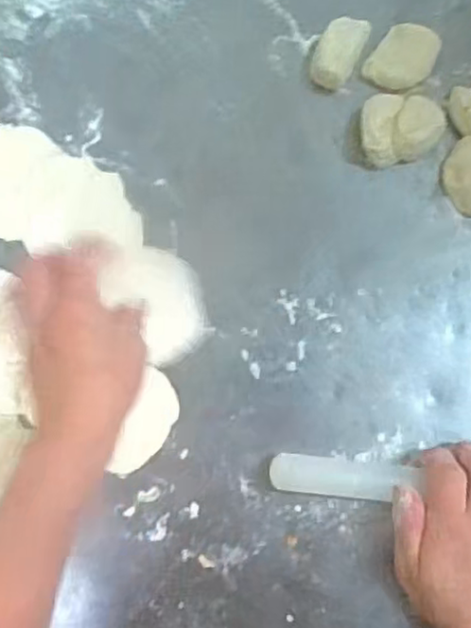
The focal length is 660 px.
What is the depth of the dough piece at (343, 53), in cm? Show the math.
Endpoints: (353, 18), (319, 87)
Real span ~ 5.4 cm
Apparent span = sqrt((353 - 319)**2 + (87 - 18)**2) = 77 px
Depth = focal length * real span / apparent span = 660 * 5.4 / 77 = 46.3 cm
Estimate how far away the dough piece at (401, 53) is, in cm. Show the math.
Endpoints: (428, 27), (380, 88)
Real span ~ 5.6 cm
Apparent span = sqrt((428 - 380)**2 + (88 - 27)**2) = 78 px
Depth = focal length * real span / apparent span = 660 * 5.6 / 78 = 47.4 cm
